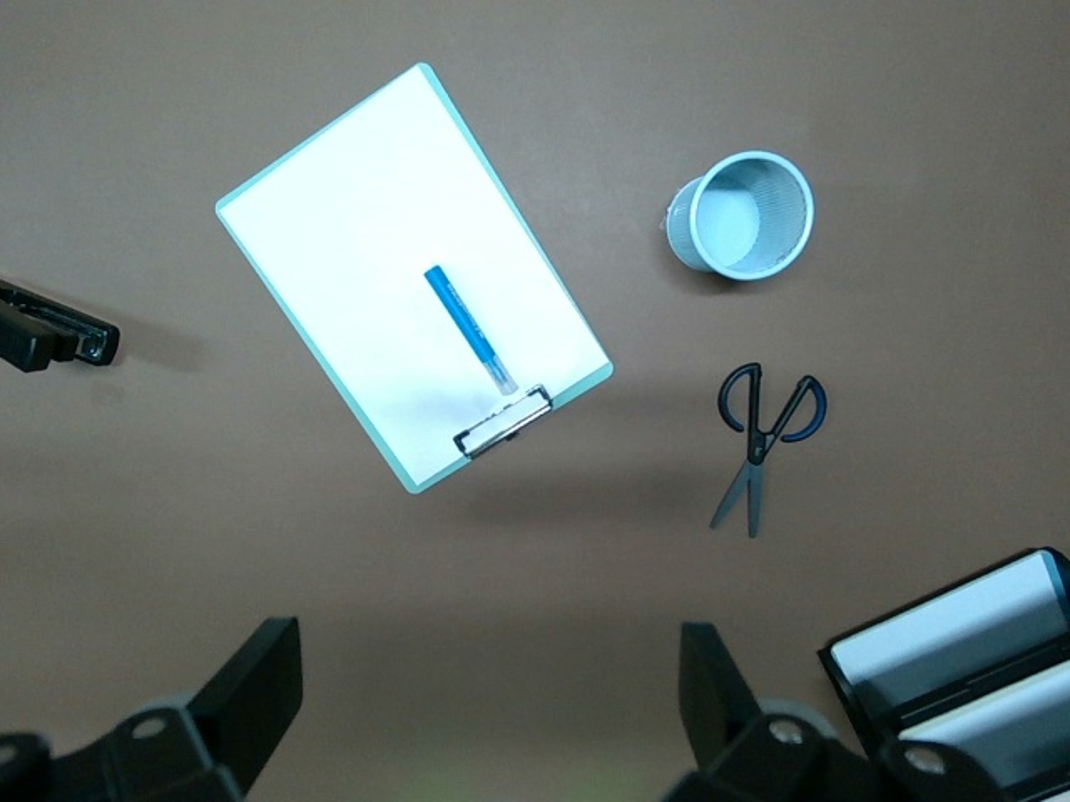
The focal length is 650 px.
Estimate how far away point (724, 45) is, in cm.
53.5
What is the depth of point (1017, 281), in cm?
56.8
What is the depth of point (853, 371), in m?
0.583
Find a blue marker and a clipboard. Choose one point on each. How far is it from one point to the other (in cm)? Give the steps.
Blue marker: pixel (437, 276), depth ~ 55.3 cm
Clipboard: pixel (392, 192), depth ~ 55.5 cm
Gap in the image plane ~ 8.3 cm
Depth gap = 55.5 - 55.3 = 0.2 cm
Distance = sqrt(gap in the image plane**2 + depth gap**2) = sqrt(8.3**2 + 0.2**2) = 8.3 cm
